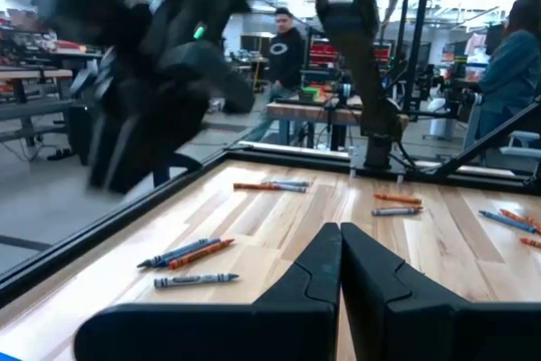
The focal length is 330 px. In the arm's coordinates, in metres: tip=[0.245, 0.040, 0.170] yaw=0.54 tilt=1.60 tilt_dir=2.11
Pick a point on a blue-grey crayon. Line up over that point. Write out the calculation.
Blue-grey crayon: pixel (221, 277)
Where the gripper would land: below the picture
Error right in the picture ≈ -0.106 m
Error up in the picture ≈ 0.224 m
Picture right, in the arm's axes = (cos(yaw), sin(yaw)) = (cos(0.54), sin(0.54)) = (0.858, 0.514)
Picture up, in the arm's axes = (-sin(yaw), cos(yaw)) = (-0.514, 0.858)
Move = error right * picture right + error up * picture up = -0.106 * (0.858, 0.514) + 0.224 * (-0.514, 0.858) = (-0.206, 0.138) m
Goal = tip + move = (0.245, 0.040) + (-0.206, 0.138) = (0.039, 0.178) m
Distance to move = sqrt((-0.206)^2 + 0.138^2) = 0.248 m
Lined up before moving (within 0.02 m)? 0.248 >= 0.02, so no
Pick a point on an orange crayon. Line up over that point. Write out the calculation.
Orange crayon: pixel (210, 250)
Where the gripper would land: below the picture
Error right in the picture ≈ -0.135 m
Error up in the picture ≈ 0.280 m
Picture right, in the arm's axes = (cos(yaw), sin(yaw)) = (cos(0.54), sin(0.54)) = (0.858, 0.514)
Picture up, in the arm's axes = (-sin(yaw), cos(yaw)) = (-0.514, 0.858)
Move = error right * picture right + error up * picture up = -0.135 * (0.858, 0.514) + 0.280 * (-0.514, 0.858) = (-0.260, 0.171) m
Goal = tip + move = (0.245, 0.040) + (-0.260, 0.171) = (-0.015, 0.211) m
Distance to move = sqrt((-0.260)^2 + 0.171^2) = 0.311 m
Lined up before moving (within 0.02 m)? 0.311 >= 0.02, so no
